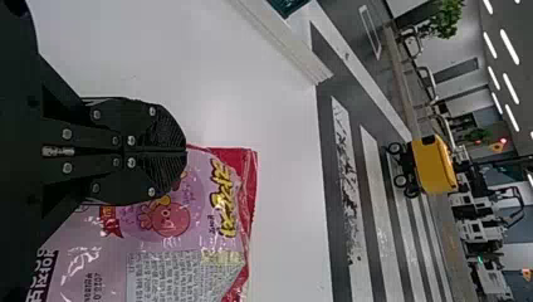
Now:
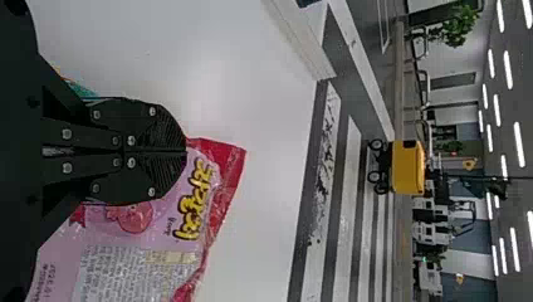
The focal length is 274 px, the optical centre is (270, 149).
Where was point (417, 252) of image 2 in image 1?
[470, 253]
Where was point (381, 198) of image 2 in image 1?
[414, 201]
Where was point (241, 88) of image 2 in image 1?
[239, 97]
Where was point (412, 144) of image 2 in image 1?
[432, 139]
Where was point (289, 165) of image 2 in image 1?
[305, 168]
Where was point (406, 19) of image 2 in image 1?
[393, 24]
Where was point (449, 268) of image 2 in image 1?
[511, 265]
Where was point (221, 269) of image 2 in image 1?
[254, 283]
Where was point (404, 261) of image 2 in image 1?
[457, 266]
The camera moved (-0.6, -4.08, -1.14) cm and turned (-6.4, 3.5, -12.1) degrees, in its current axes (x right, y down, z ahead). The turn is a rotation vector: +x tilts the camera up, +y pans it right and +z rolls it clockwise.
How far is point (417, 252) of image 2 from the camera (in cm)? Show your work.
In image 1: (470, 253)
Lens distortion: small
Without the rotation = (470, 253) rotated by (6.4, -3.5, 12.1) degrees = (417, 251)
Disparity in y = 251 - 252 = -1 px, too small to triangulate
Estimated depth ≈ 831.2 cm
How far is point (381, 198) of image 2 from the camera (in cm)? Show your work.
In image 1: (414, 201)
Lens distortion: small
Without the rotation = (414, 201) rotated by (6.4, -3.5, 12.1) degrees = (381, 195)
Disparity in y = 195 - 198 = -3 px, too small to triangulate
Estimated depth ≈ 478.2 cm
